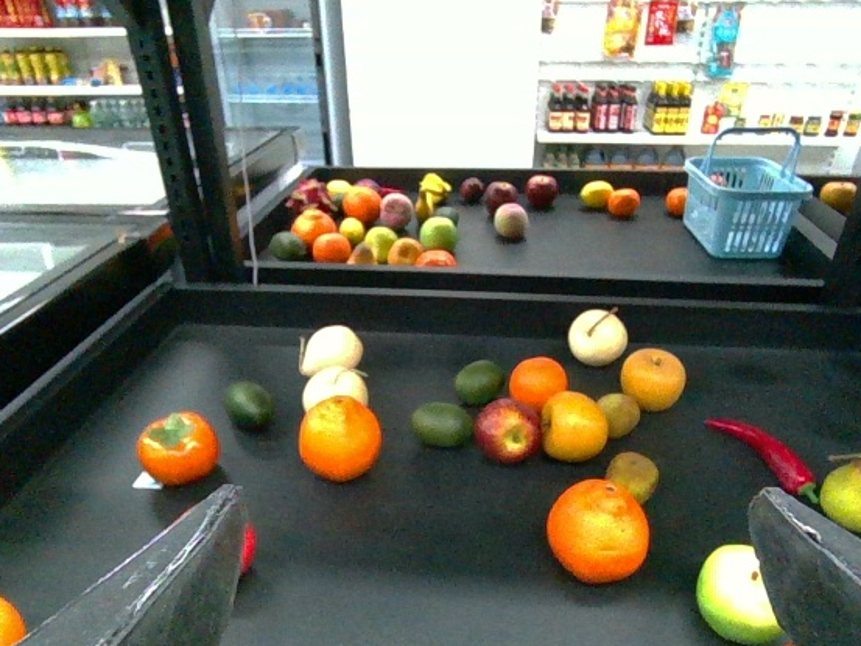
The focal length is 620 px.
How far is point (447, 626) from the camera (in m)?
0.578
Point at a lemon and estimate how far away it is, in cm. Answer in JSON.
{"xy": [595, 193], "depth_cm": 186.9}
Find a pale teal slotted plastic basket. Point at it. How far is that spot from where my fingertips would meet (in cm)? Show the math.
Where the fingertips would meet: at (491, 510), depth ~ 10.0 cm
Pale teal slotted plastic basket: at (741, 217), depth ~ 145.2 cm
Forward = object depth - fingertip depth = 145.2 - 10.0 = 135.2 cm
Right of the fingertips ~ 69.8 cm
Down from the fingertips ~ -38.7 cm
Distance = sqrt(forward**2 + right**2 + down**2) = sqrt(135.2**2 + 69.8**2 + (-38.7)**2) = 157.0 cm
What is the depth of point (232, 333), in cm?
107.9
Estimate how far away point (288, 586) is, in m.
0.619
